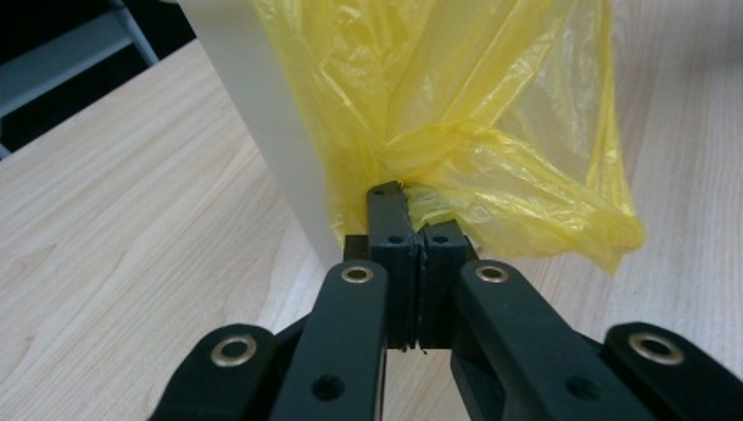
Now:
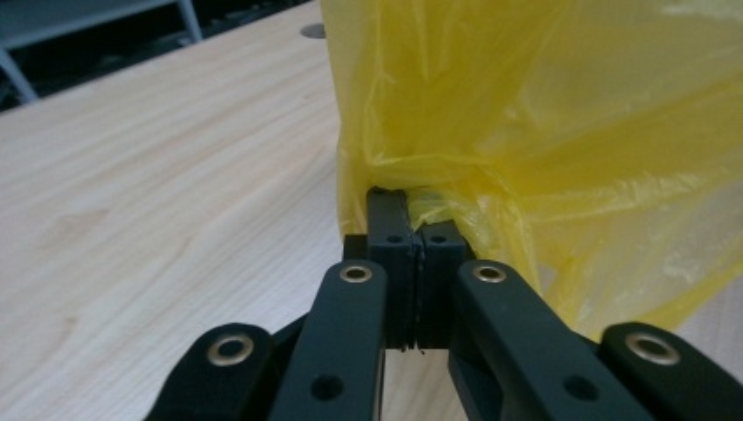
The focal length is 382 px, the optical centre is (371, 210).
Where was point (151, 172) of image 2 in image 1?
[90, 205]
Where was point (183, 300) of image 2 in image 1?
[119, 302]
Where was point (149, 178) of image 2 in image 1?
[89, 210]
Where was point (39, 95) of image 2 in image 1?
hidden
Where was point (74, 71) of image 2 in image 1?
hidden
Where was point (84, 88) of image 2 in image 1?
[29, 146]
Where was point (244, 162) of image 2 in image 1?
[168, 178]
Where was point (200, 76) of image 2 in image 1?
[130, 111]
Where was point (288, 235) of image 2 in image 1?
[205, 231]
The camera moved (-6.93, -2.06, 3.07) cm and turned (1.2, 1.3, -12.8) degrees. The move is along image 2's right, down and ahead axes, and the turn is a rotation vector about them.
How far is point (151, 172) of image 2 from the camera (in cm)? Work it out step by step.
Same point in image 1: (90, 205)
Lens distortion: small
Without the rotation = (90, 205) rotated by (-1.2, -1.3, 12.8) degrees = (84, 149)
Parallax in x = 84 - 151 = -67 px
Pixels from centre = 84 - 371 = -287 px
Depth = (focal length * move right - pixels from centre * move ahead) / parallax = (382 * (-6.93) - (-287) * 3.07) / (-67) = (-2647.26 - (-881.09)) / (-67) = -1766.17 / (-67) = 26.4 cm
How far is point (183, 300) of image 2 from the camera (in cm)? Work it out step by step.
Same point in image 1: (119, 302)
Lens distortion: small
Without the rotation = (119, 302) rotated by (-1.2, -1.3, 12.8) degrees = (90, 252)
Parallax in x = 90 - 183 = -93 px
Pixels from centre = 90 - 371 = -281 px
Depth = (focal length * move right - pixels from centre * move ahead) / parallax = (382 * (-6.93) - (-281) * 3.07) / (-93) = (-2647.26 - (-862.67)) / (-93) = -1784.59 / (-93) = 19.2 cm
